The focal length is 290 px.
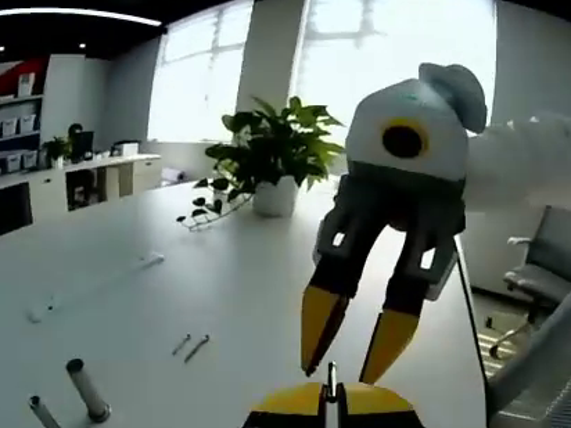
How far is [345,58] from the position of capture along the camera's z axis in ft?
7.777

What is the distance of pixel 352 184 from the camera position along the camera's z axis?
19.9 cm

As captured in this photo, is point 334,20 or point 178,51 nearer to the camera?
point 334,20

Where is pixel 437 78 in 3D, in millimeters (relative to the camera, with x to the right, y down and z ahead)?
(91, -90, 154)

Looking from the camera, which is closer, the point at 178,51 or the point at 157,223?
the point at 157,223

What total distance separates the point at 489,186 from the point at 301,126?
2.250 feet

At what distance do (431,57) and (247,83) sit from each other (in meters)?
1.802

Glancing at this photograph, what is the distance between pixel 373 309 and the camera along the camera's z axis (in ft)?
1.375

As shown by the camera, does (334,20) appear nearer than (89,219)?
No

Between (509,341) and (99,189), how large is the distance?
4556 millimetres

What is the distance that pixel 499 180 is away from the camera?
210 millimetres

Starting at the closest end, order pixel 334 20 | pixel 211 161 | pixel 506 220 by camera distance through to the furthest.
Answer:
pixel 506 220, pixel 334 20, pixel 211 161

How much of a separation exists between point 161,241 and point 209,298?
0.278 m

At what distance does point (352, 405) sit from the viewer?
3.28 inches

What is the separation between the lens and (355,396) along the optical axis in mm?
89

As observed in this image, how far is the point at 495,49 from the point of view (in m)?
1.679

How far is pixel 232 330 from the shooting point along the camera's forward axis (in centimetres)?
35.4

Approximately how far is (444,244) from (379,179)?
6.1 cm

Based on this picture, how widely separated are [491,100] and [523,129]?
2274mm

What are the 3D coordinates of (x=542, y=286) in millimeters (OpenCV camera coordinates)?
(1380, 343, 1100)

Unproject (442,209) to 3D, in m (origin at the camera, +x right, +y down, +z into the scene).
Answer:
(0.100, -0.005, 0.169)

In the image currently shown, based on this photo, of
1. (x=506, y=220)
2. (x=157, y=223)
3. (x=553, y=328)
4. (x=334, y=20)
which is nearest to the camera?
(x=553, y=328)

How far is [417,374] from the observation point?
0.912 ft
